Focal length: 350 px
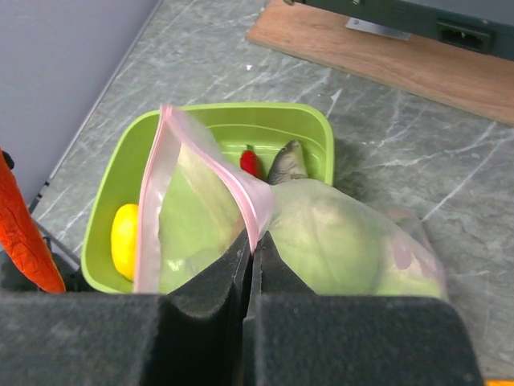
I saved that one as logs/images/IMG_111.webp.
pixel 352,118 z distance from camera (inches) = 19
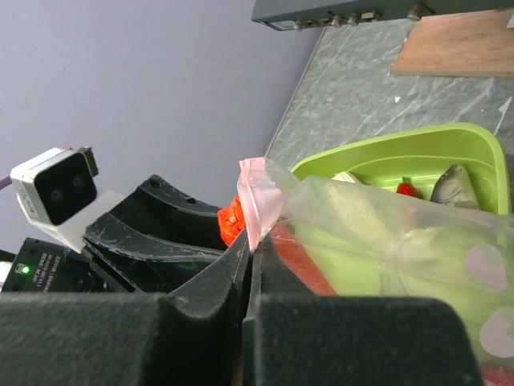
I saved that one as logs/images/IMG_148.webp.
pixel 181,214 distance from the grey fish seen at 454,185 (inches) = 12
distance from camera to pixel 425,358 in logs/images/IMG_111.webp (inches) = 1
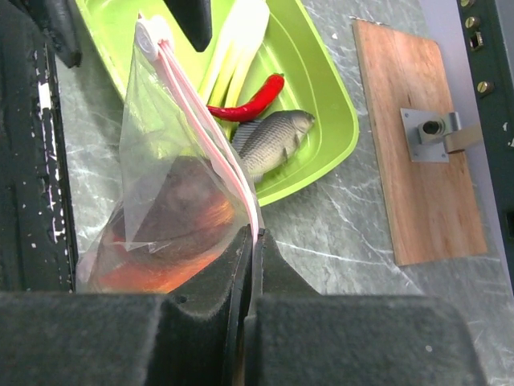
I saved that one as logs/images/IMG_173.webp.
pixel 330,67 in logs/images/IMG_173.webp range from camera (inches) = 19
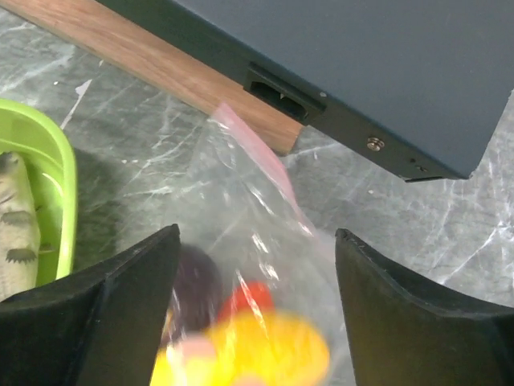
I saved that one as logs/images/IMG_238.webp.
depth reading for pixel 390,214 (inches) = 16
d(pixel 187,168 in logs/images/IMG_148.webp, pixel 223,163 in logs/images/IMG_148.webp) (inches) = 4
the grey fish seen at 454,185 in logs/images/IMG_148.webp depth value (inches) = 15
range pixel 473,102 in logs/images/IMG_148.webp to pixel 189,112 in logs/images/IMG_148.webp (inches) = 23
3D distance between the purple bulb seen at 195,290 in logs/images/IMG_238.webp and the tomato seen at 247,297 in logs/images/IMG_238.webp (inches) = 2
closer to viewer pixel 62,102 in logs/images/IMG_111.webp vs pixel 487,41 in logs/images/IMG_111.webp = pixel 487,41 in logs/images/IMG_111.webp
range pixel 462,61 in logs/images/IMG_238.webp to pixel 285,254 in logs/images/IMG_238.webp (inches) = 11
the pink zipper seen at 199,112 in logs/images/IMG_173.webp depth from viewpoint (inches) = 5
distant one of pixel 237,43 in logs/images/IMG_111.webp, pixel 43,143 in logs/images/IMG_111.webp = pixel 43,143 in logs/images/IMG_111.webp
